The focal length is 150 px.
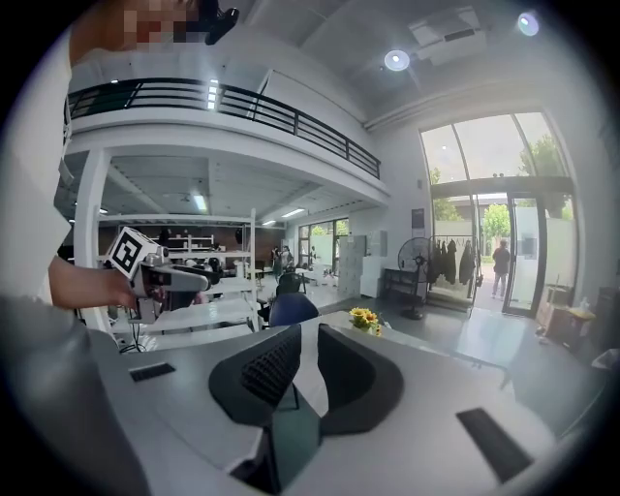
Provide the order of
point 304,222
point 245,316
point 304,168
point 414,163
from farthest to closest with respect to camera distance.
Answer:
point 304,222 → point 414,163 → point 304,168 → point 245,316

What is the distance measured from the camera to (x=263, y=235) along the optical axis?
5.247 metres

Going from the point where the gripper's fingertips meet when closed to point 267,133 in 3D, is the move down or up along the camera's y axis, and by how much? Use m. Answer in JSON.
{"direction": "up", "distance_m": 1.608}

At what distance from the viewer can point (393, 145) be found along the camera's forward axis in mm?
3131

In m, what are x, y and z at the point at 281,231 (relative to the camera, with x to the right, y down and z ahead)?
(-1.111, -0.825, 5.506)

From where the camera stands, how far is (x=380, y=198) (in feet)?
10.557

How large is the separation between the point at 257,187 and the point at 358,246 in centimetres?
298.6

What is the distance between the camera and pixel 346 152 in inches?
108.74

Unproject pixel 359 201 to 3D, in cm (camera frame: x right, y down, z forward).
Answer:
(148.4, -153.8, 407.9)

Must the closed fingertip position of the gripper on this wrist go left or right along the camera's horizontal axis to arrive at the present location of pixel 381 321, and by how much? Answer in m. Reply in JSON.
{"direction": "right", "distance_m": 1.219}

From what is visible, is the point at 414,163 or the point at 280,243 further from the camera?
the point at 280,243

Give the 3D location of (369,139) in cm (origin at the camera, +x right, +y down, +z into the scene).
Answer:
(175.1, -335.1, 346.9)

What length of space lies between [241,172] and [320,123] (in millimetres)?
1825

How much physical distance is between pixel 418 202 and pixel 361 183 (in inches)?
58.14

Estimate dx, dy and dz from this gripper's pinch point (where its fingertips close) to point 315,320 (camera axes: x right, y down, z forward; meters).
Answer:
(0.044, 0.438, 0.890)

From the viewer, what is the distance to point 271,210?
466.0cm

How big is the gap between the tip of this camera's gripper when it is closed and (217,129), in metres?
2.189

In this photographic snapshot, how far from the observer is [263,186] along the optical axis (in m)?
3.098

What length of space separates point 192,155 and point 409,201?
4.215 m

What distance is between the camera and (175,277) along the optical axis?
18.5 centimetres

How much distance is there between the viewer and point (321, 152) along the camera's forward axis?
205.7 centimetres

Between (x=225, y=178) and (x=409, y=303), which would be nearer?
(x=225, y=178)

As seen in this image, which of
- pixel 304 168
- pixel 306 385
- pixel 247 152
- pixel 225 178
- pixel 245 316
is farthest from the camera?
pixel 225 178

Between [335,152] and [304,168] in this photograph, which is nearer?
[304,168]

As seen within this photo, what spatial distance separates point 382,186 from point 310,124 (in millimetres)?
2126

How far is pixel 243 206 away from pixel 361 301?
14.898 feet

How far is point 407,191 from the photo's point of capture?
9.951 ft
